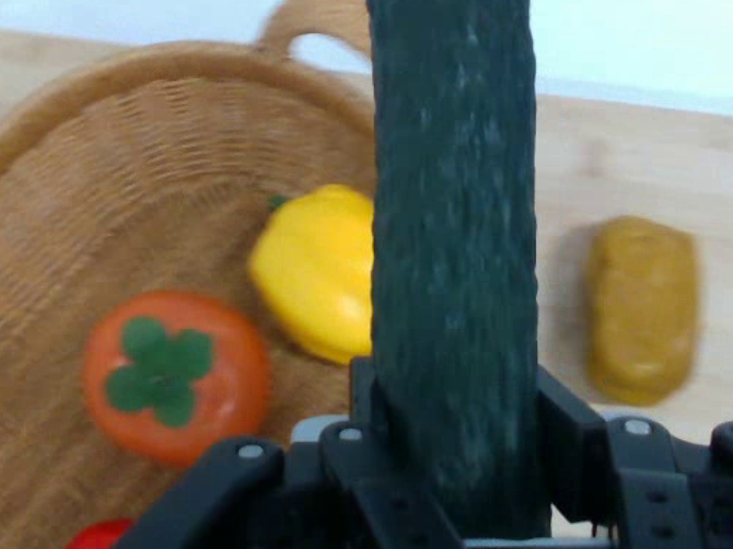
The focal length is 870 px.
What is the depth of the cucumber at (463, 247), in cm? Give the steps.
Actual size ~ 2.9 cm
Endpoints: (375, 250), (534, 245)
Size in pixels = sqrt((534 - 375)**2 + (250 - 245)**2) = 159 px
Depth = focal length * actual size / size in pixels = 870 * 2.9 / 159 = 15.9 cm
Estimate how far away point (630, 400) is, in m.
0.402
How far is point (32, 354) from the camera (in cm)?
47.1
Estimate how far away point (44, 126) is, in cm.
44.2
